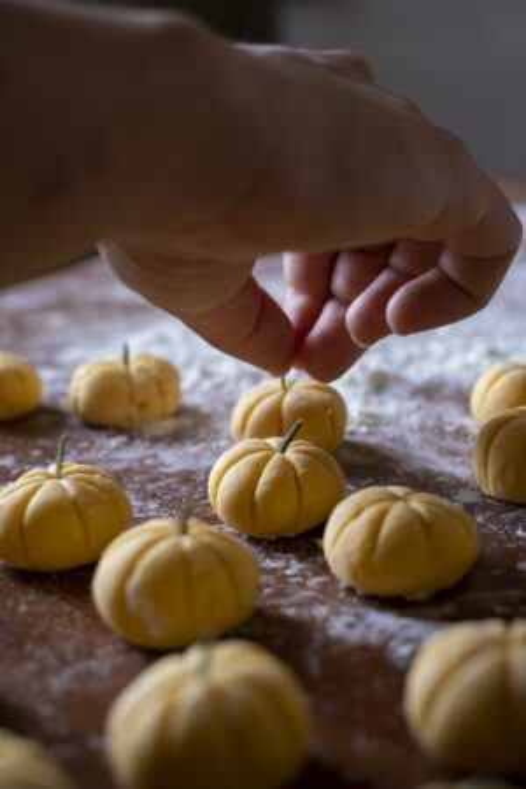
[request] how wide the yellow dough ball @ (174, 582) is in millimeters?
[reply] about 44mm
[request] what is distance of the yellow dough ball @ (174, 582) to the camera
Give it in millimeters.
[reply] about 354mm
